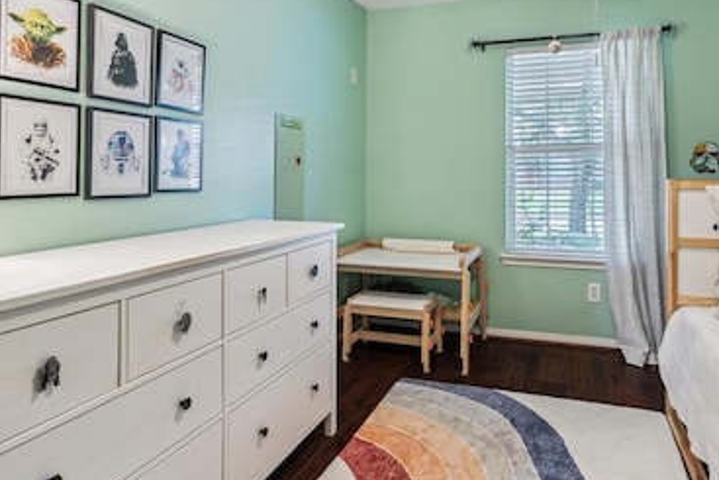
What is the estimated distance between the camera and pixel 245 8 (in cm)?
228

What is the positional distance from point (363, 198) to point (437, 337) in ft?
4.07

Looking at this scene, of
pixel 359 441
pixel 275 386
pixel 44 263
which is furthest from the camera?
pixel 359 441

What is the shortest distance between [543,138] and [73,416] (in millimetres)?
3029

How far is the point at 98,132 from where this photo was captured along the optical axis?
1714 millimetres

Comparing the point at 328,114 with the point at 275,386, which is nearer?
the point at 275,386

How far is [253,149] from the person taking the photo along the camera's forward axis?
2.48m

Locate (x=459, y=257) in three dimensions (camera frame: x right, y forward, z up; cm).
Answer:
(67, 306, -9)

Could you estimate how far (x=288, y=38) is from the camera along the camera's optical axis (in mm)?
2631

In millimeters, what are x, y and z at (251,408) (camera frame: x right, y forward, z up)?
(-356, 1790, -562)

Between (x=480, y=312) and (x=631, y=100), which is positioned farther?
(x=480, y=312)

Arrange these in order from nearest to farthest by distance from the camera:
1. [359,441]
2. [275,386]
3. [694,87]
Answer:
1. [275,386]
2. [359,441]
3. [694,87]

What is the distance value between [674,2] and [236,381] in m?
3.35

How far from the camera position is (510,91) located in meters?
3.23

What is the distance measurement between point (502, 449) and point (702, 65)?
2647 millimetres

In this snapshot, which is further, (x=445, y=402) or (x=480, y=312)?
(x=480, y=312)

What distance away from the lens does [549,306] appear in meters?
3.34

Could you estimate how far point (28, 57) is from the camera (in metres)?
1.47

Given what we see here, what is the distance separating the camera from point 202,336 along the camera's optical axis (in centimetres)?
154

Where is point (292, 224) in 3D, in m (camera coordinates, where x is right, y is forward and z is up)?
(-0.29, 2.24, 0.09)

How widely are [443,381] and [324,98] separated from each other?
1913mm

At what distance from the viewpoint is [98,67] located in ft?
5.48

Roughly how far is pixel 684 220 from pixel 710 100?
1253mm
